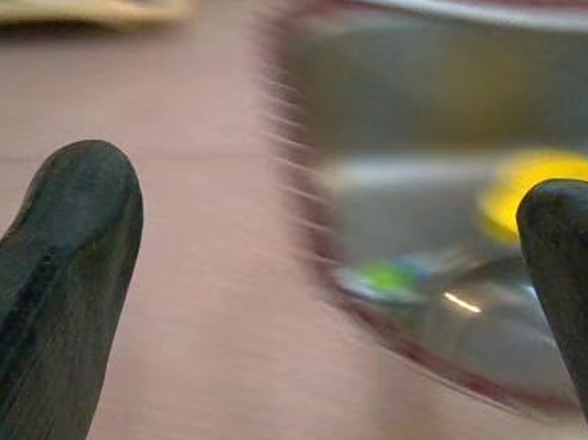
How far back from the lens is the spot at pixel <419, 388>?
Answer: 19.1cm
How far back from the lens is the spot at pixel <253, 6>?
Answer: 40.7cm
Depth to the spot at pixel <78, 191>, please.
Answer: 8.4cm
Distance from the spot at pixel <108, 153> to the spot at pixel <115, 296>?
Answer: 2.2cm
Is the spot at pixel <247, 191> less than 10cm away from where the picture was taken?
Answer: no
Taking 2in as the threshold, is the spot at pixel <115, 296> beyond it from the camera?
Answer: yes
